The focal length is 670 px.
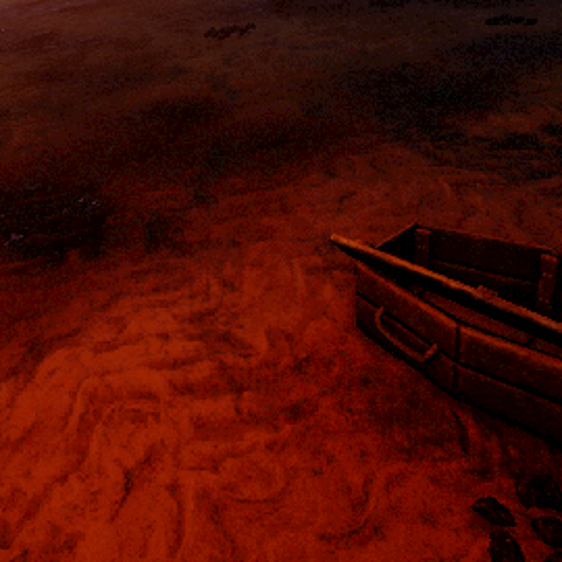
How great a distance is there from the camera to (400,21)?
29.2ft

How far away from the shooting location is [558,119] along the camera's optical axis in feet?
17.2

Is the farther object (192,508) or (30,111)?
(30,111)

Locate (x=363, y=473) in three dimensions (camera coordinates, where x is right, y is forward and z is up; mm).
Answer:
(254, 2602, -647)

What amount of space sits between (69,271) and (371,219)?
1846mm

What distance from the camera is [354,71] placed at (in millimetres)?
6987

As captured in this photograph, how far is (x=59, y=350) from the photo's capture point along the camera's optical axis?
3.15 metres

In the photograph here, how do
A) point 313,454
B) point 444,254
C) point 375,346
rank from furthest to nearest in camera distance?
point 444,254 > point 375,346 > point 313,454

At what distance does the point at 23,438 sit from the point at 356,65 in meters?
5.59

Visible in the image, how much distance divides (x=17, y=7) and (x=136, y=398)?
14.0 m

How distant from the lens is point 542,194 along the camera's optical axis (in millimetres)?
4463

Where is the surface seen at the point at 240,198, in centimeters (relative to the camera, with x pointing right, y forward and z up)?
(-29, 452, 57)

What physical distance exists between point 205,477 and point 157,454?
24 cm

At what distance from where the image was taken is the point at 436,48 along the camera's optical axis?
23.4 ft

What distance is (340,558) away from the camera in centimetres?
233

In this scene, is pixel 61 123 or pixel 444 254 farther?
pixel 61 123

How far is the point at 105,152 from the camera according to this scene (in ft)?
17.9

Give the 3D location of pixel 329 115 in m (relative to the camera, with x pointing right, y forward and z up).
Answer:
(0.41, 5.94, 1.48)

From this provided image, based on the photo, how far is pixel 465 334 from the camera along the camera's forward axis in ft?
8.96

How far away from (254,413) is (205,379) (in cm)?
30

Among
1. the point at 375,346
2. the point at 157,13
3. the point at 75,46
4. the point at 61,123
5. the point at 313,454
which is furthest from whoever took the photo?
the point at 157,13

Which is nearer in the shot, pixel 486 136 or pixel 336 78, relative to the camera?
pixel 486 136

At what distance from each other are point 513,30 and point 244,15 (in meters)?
4.31
